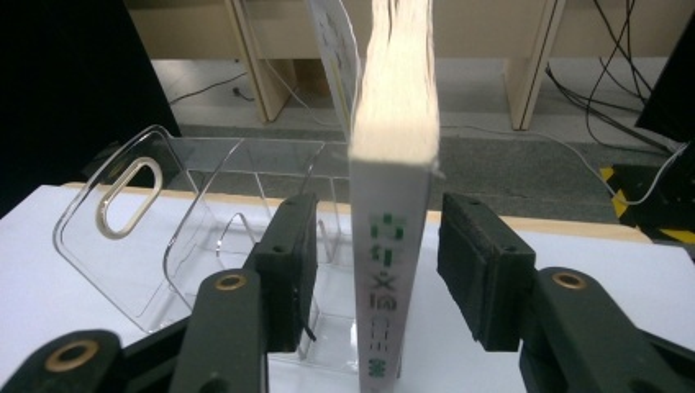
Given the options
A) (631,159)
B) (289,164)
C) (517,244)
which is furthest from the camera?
(631,159)

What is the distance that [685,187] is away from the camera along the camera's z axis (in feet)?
3.641

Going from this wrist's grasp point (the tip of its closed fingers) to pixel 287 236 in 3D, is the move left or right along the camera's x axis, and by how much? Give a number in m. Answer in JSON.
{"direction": "left", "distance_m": 0.022}

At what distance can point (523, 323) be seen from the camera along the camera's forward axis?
0.070 meters

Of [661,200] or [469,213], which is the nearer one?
[469,213]

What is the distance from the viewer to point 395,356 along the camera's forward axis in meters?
0.133

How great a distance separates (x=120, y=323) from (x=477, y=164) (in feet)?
4.394

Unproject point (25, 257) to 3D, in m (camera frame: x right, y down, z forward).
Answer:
(-0.382, 0.072, 0.420)

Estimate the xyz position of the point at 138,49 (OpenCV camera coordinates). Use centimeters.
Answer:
(-71.6, -50.5, 121.0)

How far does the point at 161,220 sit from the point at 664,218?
4.649 feet

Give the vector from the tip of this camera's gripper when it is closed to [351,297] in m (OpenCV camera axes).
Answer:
(-0.005, 0.089, 0.227)

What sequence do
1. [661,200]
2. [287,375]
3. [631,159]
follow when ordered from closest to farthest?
1. [287,375]
2. [661,200]
3. [631,159]

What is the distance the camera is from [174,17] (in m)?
1.496

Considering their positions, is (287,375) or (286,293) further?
(287,375)

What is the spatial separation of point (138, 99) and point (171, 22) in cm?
41.6

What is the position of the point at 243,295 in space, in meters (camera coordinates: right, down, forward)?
(-0.018, 0.017, 0.062)

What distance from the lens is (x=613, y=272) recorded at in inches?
13.00

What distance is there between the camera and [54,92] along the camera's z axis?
1291mm

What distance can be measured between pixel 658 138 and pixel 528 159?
54.1 cm

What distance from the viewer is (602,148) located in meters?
1.420

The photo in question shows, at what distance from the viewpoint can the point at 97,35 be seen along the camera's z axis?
3.866ft

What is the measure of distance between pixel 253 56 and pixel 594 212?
1462mm

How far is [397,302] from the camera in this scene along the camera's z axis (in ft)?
0.342

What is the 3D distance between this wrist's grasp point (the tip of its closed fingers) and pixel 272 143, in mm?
227

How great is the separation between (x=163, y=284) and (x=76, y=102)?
1.424 meters

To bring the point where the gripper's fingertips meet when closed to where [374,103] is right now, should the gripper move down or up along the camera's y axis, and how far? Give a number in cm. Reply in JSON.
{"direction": "up", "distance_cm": 2.7}

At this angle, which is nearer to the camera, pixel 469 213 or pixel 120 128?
pixel 469 213
